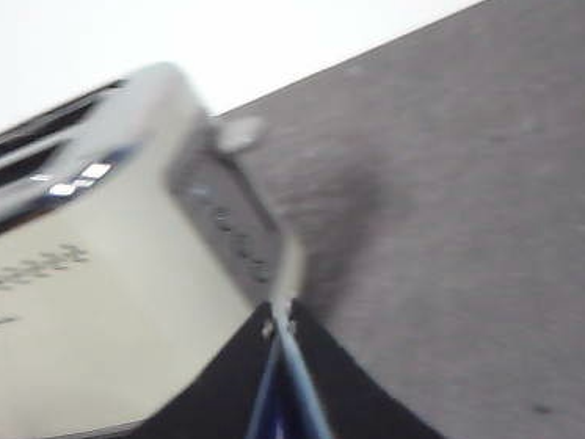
Q: Tell me how far it is between the spot at x=394, y=214 and the spot at x=568, y=237. Answer in m. Roughly is fine.
A: about 0.14 m
Q: how far away is the spot at x=450, y=331 from the camera in this shot
Answer in m. Roughly is fine.
A: about 0.40 m
Q: how about the spot at x=25, y=212, is it farther than 0.19 m from the camera
A: yep
Q: The spot at x=573, y=173 — depth? Answer in m. Roughly is fine.
A: about 0.45 m
Q: Now find how far the spot at x=573, y=173 is from the spot at x=68, y=126. Answer in m. Roughly is fine.
A: about 0.32 m
